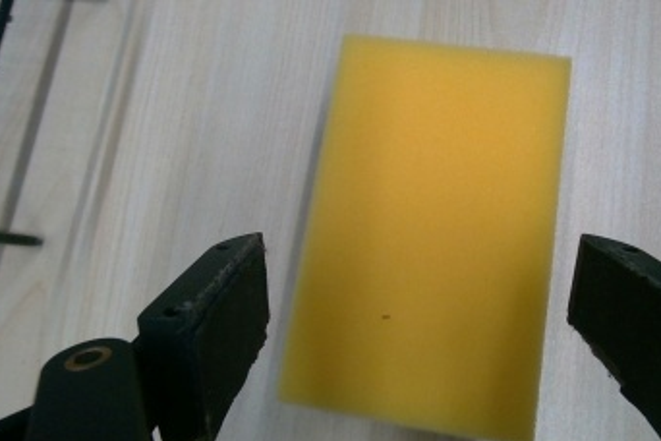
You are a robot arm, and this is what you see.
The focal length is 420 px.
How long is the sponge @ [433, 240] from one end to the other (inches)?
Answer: 4.3 inches.
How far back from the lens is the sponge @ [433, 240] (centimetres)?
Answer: 11.7 centimetres.
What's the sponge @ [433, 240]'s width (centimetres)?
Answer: 6.9 centimetres.
